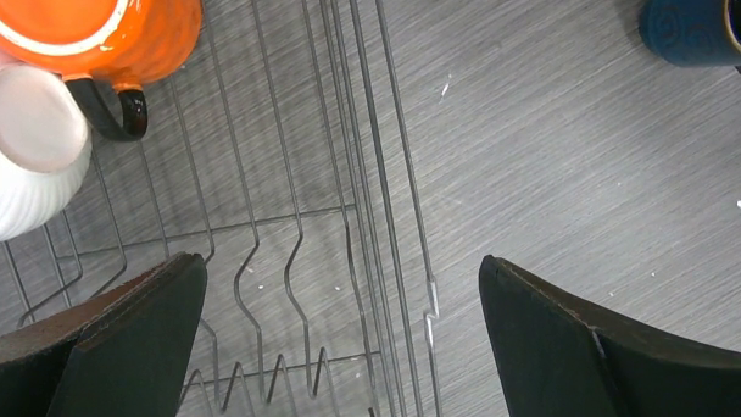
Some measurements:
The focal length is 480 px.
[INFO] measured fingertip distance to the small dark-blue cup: 27.1 centimeters.
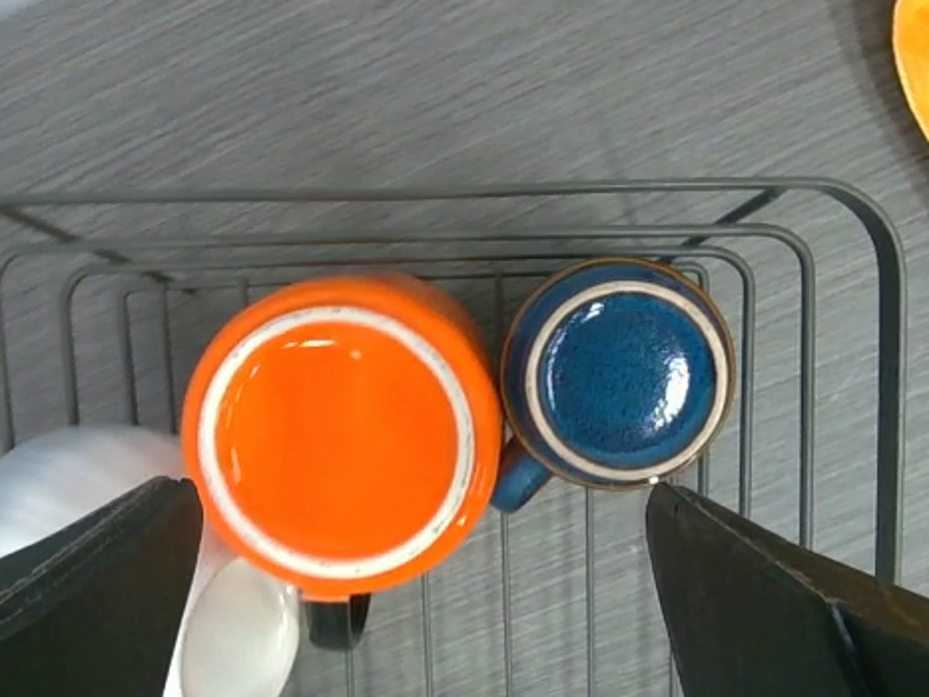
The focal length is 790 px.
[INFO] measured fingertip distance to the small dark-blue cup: 7.0 centimeters.
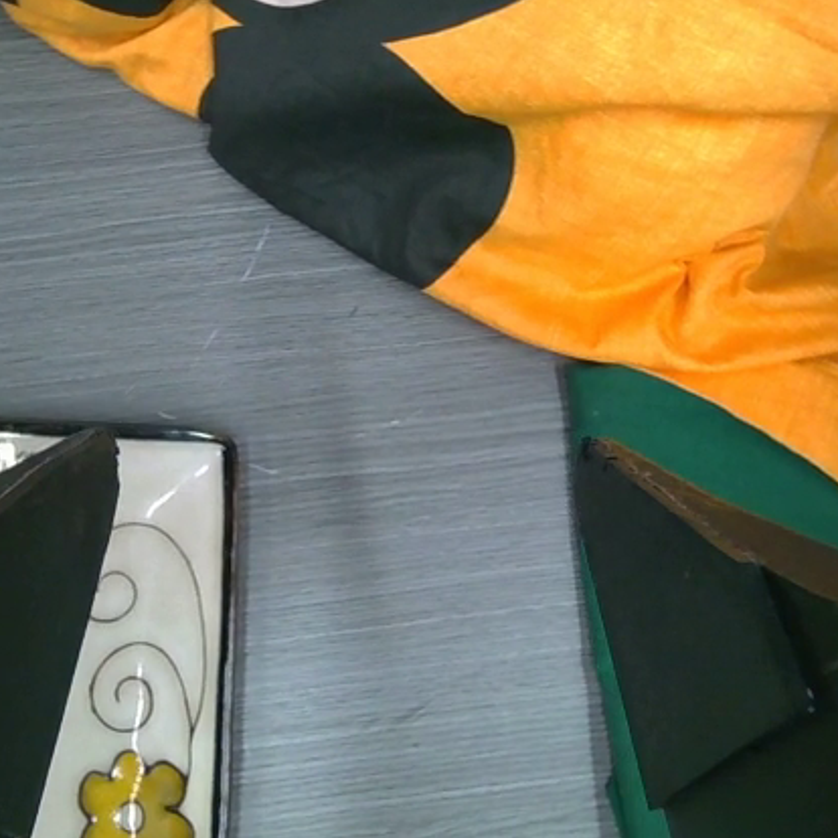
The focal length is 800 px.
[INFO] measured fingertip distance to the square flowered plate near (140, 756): 22.2 centimeters.
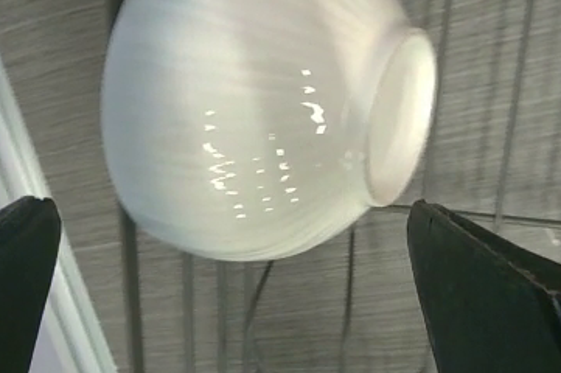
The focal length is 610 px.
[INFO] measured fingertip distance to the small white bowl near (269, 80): 3.4 centimeters.
